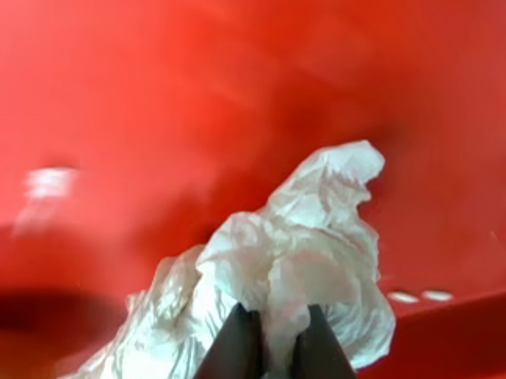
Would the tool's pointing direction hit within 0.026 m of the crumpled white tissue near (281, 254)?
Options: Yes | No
Yes
